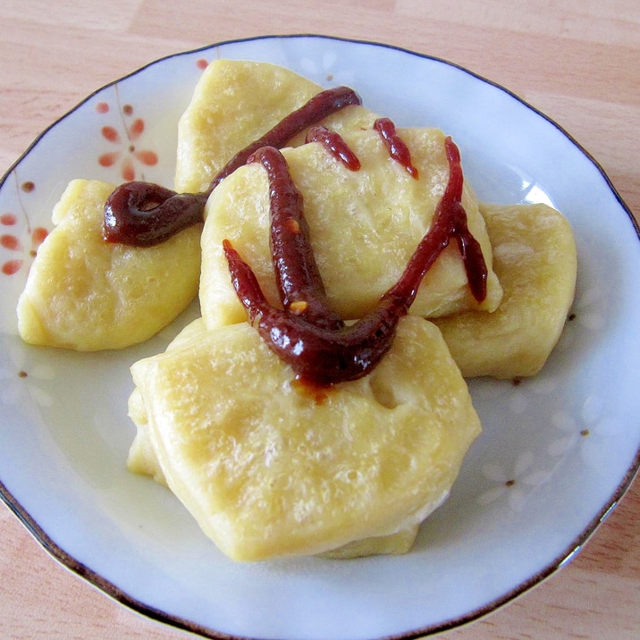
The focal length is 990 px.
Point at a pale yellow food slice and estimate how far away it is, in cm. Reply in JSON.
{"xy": [307, 440], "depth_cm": 18.9}
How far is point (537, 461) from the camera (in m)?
0.21
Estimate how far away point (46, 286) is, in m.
0.23
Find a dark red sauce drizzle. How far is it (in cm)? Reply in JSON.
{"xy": [322, 327], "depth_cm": 19.7}
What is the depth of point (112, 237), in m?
0.23
